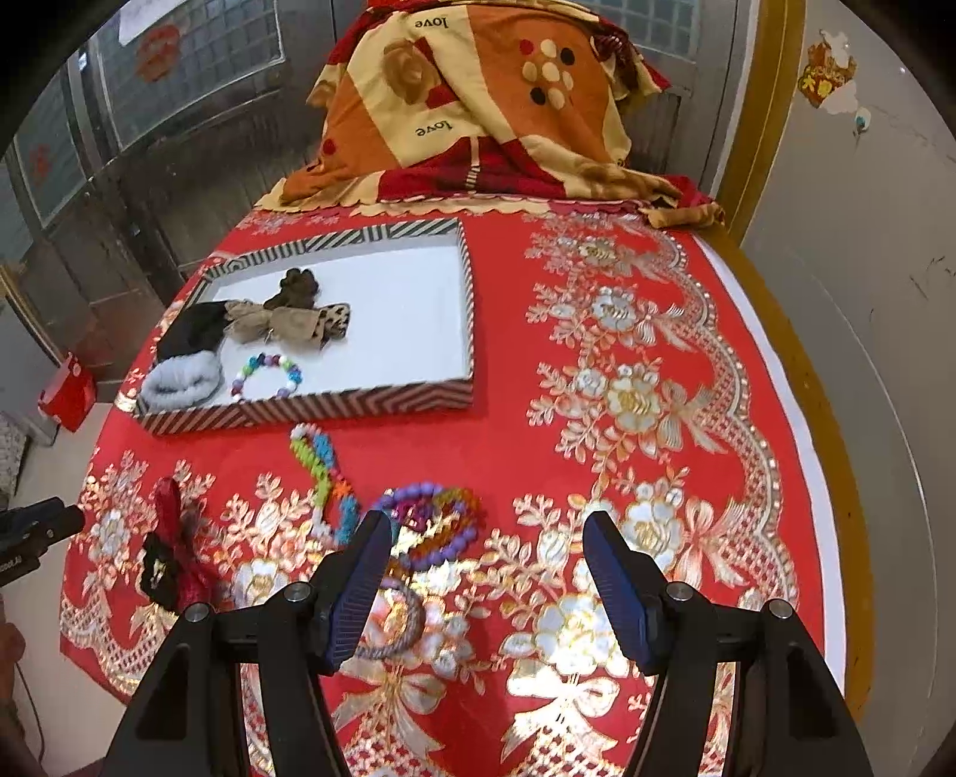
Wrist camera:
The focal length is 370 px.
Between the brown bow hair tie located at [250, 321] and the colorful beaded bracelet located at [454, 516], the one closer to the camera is the colorful beaded bracelet.
